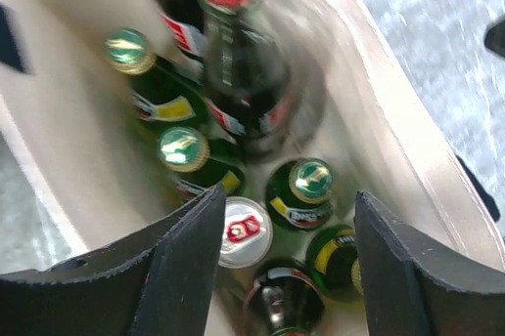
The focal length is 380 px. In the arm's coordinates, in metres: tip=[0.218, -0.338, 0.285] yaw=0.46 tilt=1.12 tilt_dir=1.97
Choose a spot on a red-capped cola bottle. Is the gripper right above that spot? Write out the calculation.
Red-capped cola bottle: at (239, 63)
Going straight down, the gripper lands at: (273, 224)
Error right in the image ≈ -0.027 m
Error up in the image ≈ 0.080 m
Image right, in the arm's axes = (cos(yaw), sin(yaw)) = (cos(0.46), sin(0.46)) = (0.896, 0.444)
Image up, in the arm's axes = (-sin(yaw), cos(yaw)) = (-0.444, 0.896)
Move = error right · image right + error up · image up = -0.027 · (0.896, 0.444) + 0.080 · (-0.444, 0.896) = (-0.060, 0.060) m
New position = tip + move = (0.218, -0.338) + (-0.060, 0.060) = (0.158, -0.278) m
Length of the move = √((-0.060)² + 0.060²) = 0.085 m
Lined up (within 0.02 m)? 0.085 ≥ 0.02, so no
